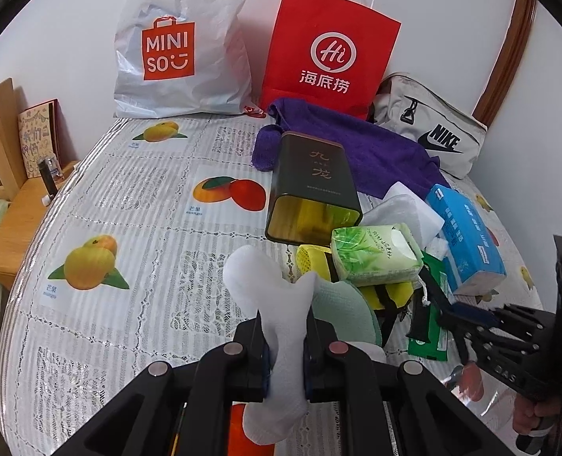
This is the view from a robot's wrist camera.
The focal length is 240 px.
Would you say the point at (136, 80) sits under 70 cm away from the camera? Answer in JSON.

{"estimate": true}

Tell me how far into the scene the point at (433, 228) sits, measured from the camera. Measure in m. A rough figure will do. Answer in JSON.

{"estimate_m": 0.25}

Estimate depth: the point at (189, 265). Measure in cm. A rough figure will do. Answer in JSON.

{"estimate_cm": 20}

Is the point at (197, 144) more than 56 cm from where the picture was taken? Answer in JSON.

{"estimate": false}

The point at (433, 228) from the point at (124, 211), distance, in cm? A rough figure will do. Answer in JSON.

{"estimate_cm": 35}

